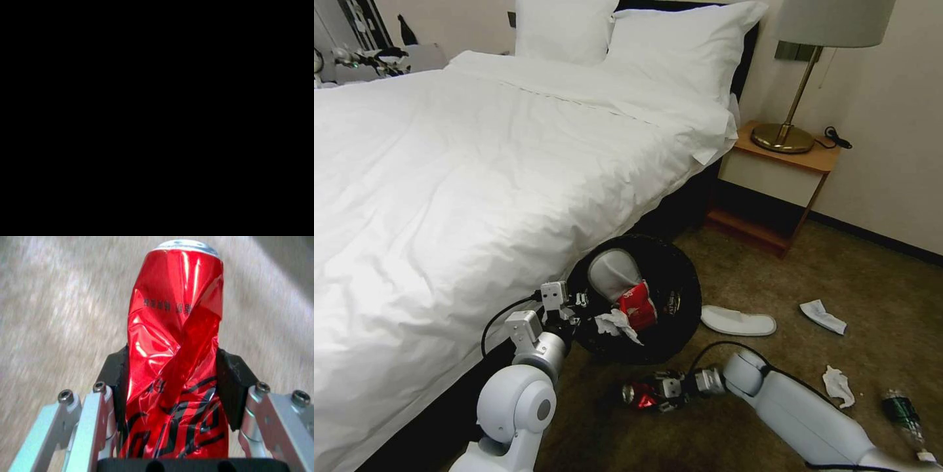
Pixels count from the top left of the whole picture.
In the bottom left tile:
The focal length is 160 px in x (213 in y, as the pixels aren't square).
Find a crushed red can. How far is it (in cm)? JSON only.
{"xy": [175, 360], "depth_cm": 10.7}
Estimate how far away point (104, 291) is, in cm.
22.8
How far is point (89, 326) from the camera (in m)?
0.208
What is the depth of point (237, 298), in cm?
27.0
